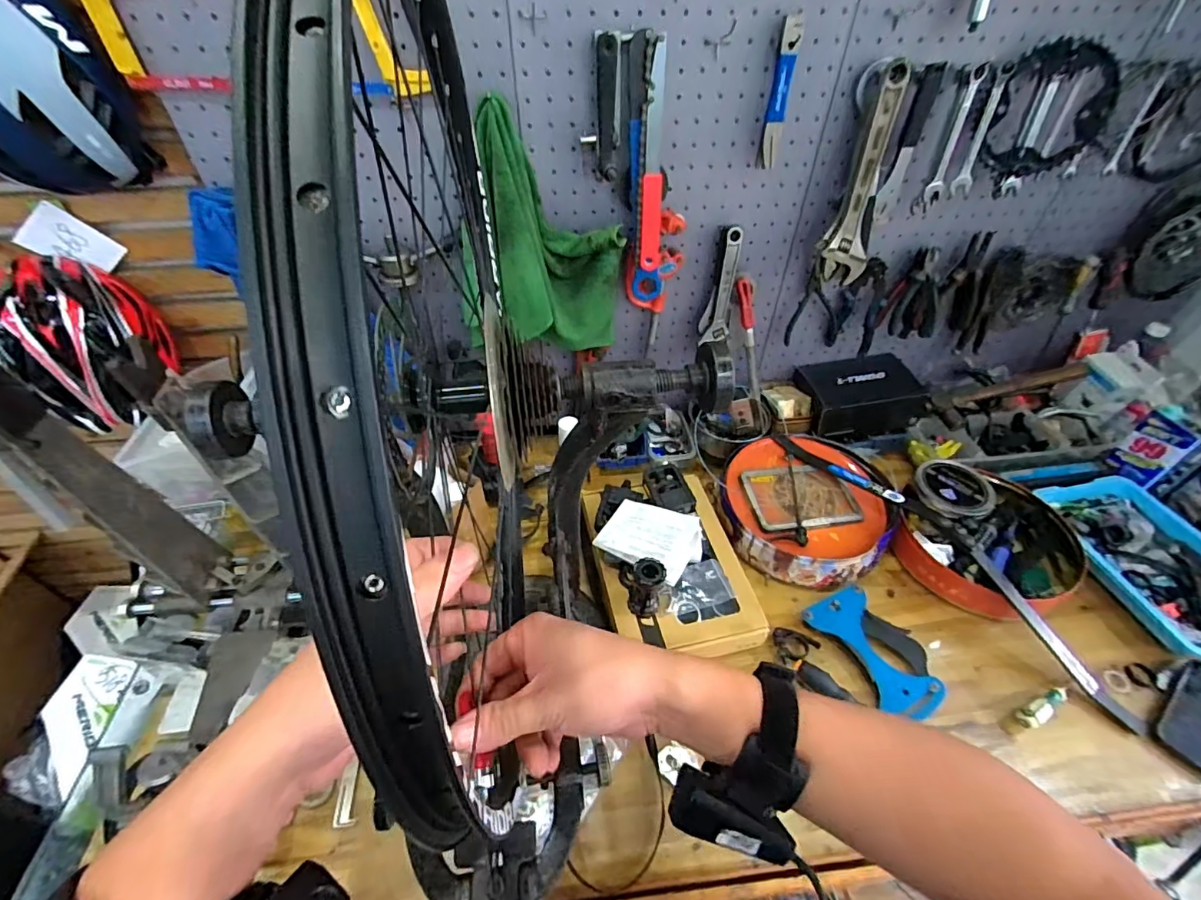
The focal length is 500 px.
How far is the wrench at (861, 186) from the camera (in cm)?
75.7
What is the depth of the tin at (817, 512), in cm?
90.6
